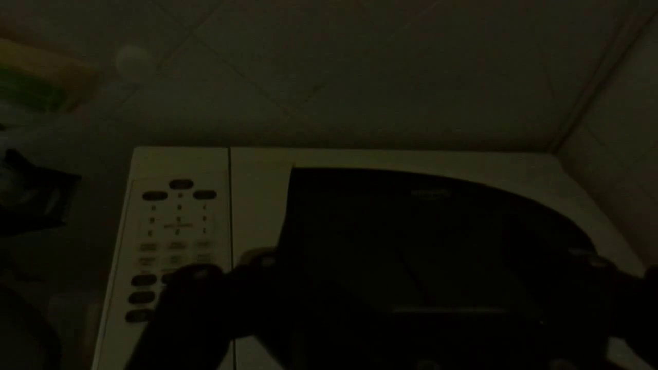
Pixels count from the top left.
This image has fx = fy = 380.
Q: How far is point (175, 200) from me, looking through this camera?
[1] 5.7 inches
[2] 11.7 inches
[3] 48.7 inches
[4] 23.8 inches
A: [2] 11.7 inches
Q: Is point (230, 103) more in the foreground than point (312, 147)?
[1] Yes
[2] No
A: [1] Yes
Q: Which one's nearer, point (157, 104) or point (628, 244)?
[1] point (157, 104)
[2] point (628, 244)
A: [1] point (157, 104)
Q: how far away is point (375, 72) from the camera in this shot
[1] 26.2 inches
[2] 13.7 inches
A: [2] 13.7 inches
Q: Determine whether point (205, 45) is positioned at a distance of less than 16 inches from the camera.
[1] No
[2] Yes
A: [2] Yes
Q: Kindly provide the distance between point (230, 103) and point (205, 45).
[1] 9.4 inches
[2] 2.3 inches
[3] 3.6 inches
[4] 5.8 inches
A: [2] 2.3 inches
